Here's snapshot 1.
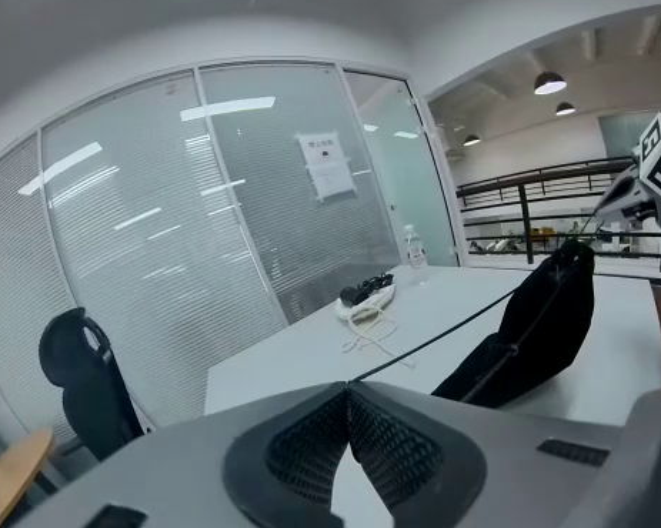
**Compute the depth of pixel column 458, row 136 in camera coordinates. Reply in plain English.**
The depth is 3.83 m.

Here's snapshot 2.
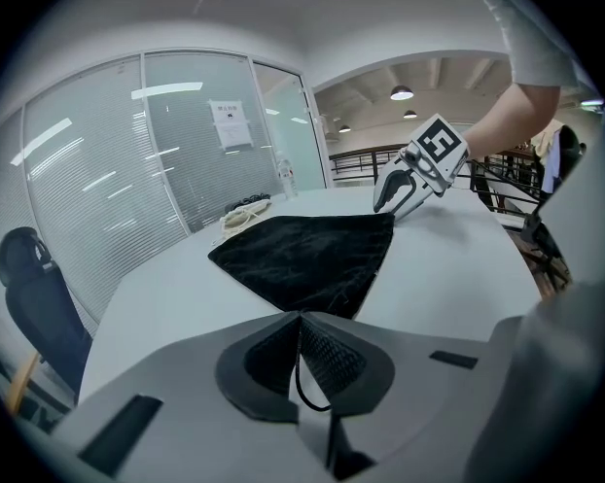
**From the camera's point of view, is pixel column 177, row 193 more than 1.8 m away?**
No

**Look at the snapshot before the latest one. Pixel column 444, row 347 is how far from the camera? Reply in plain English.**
About 0.41 m.

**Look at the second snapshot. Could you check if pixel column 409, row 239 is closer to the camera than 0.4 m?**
Yes

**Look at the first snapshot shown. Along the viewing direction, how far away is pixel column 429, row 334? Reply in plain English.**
That's 0.48 m.

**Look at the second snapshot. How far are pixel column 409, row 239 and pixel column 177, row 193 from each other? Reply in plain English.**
It's about 1.34 m.

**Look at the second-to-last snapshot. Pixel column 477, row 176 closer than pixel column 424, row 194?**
No

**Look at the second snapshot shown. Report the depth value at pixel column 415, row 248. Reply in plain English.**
Around 0.19 m.

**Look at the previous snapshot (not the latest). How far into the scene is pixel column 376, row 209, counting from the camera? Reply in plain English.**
Around 1.66 m.

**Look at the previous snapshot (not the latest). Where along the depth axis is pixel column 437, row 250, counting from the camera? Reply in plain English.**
The camera is 2.20 m from pixel column 437, row 250.

